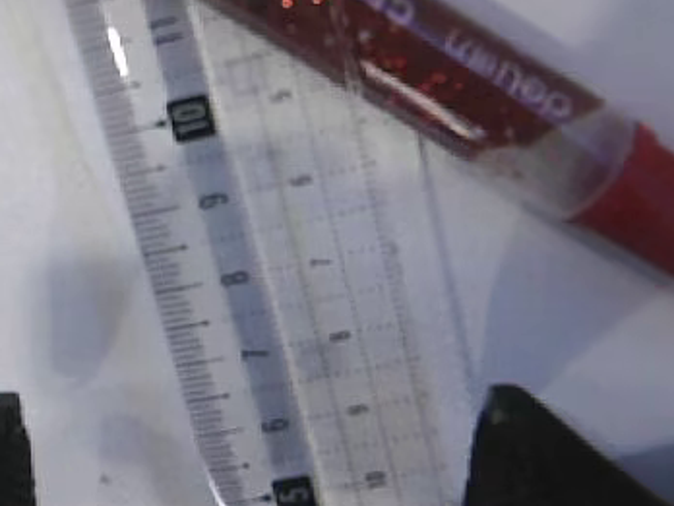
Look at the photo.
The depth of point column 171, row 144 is 10.8 cm.
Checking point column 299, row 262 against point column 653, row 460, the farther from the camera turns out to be point column 653, row 460.
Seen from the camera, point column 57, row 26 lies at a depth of 11.7 cm.
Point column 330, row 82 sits 10.8 cm from the camera.
